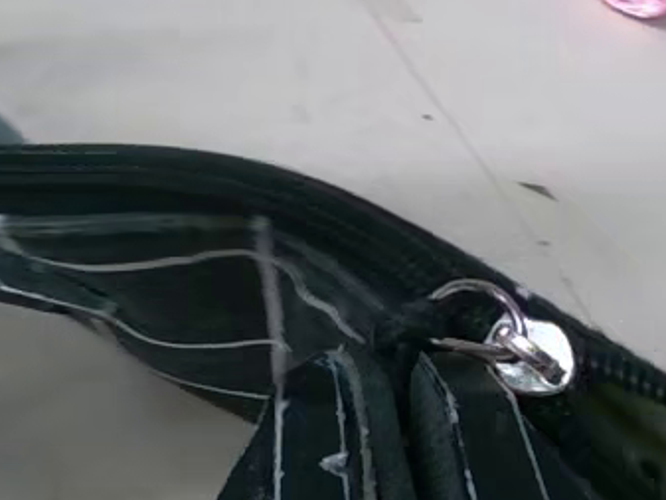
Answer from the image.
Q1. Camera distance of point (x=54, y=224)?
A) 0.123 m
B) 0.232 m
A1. A) 0.123 m

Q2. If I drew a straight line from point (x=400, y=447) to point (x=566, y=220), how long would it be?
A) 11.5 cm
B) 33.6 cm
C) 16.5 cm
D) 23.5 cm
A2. D) 23.5 cm

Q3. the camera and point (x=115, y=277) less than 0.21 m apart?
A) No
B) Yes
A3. B) Yes

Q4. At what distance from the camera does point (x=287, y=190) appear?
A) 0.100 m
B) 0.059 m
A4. A) 0.100 m

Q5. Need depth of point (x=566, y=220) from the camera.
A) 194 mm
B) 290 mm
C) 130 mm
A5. B) 290 mm

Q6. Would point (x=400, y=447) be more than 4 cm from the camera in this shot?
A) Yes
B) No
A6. A) Yes

